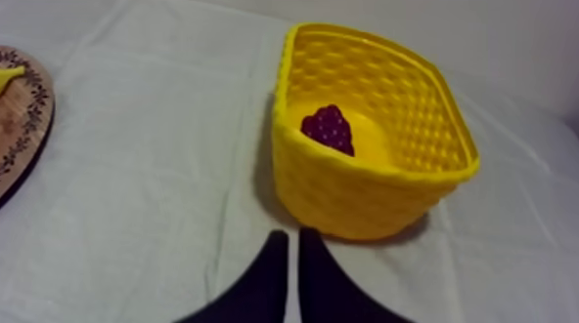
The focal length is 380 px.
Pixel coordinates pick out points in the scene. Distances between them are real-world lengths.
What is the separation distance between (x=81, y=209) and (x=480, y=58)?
0.685 m

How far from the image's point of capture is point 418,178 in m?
0.257

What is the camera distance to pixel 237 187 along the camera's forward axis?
353mm

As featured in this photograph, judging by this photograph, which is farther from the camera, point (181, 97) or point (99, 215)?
point (181, 97)

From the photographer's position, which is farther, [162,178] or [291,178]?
[162,178]

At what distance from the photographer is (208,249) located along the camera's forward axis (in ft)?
0.985

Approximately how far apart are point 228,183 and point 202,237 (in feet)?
0.212

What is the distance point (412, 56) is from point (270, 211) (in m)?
0.244

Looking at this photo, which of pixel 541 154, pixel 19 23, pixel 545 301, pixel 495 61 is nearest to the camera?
pixel 545 301

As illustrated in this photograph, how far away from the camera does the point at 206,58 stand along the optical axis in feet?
1.607

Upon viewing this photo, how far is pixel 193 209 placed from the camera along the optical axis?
0.323 m

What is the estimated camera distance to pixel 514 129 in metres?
0.582

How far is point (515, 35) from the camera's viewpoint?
597mm

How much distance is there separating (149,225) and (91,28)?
35.7cm

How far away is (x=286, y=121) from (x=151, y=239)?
147 millimetres

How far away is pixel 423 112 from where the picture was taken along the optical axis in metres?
0.410

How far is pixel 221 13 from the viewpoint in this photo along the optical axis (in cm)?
59.2

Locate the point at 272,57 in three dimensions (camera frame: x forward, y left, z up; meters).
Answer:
(0.527, 0.025, 0.149)

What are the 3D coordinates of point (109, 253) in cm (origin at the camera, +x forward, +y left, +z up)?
(27.3, 14.4, -7.3)

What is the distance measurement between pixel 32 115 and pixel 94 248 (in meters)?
0.172

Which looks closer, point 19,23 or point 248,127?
point 248,127

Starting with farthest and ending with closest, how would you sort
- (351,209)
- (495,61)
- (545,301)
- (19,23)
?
1. (495,61)
2. (19,23)
3. (545,301)
4. (351,209)

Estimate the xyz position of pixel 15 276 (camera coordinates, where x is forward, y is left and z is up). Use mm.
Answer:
(232, 216, -91)
